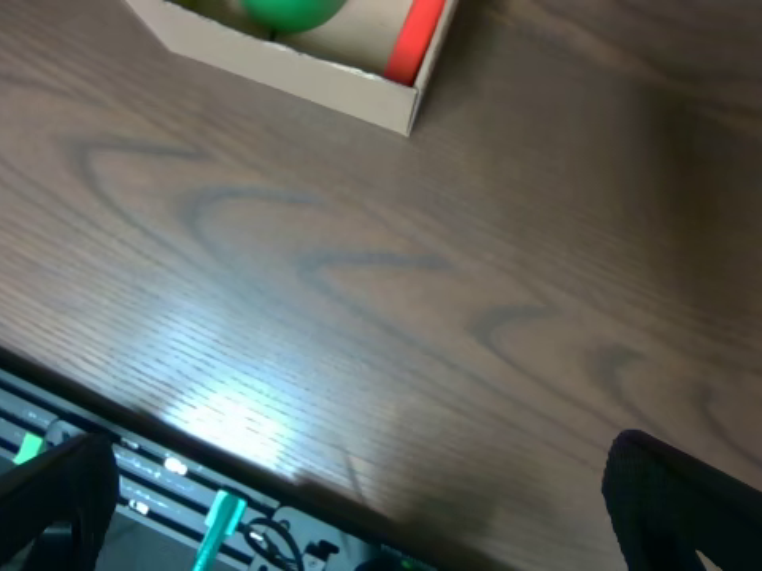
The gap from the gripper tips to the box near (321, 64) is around 25.2 cm.
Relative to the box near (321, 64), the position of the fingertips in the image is lower.
